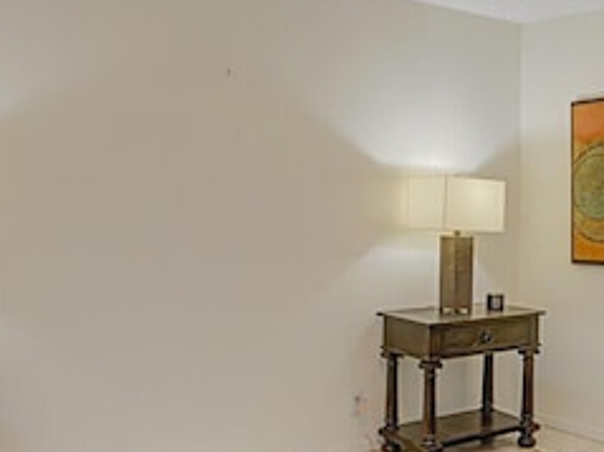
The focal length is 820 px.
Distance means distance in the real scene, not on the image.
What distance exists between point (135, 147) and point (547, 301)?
2520mm

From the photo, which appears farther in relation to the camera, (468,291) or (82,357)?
(468,291)

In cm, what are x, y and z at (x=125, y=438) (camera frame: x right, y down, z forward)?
(-73, 90, 367)

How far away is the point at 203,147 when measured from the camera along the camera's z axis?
3.81 meters

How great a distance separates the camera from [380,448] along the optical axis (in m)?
4.30

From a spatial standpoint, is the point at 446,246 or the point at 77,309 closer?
the point at 77,309

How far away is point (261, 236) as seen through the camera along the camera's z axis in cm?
397

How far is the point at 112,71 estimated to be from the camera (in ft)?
11.8

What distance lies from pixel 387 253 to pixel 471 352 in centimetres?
69

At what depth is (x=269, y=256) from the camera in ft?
13.1

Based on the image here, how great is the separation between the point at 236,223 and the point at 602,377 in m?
2.18

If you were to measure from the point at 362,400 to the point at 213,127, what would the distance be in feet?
5.23

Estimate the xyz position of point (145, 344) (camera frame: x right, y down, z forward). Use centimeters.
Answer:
(-65, 51, 370)

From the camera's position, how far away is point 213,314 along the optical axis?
152 inches

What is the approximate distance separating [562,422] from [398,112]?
6.65ft

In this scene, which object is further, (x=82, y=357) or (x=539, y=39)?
(x=539, y=39)

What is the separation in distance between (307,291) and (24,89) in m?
1.55

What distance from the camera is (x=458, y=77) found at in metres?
4.58

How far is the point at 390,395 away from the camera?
4.25m

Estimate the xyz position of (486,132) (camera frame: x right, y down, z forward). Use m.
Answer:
(1.09, -0.55, 4.71)

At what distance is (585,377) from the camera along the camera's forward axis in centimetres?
448
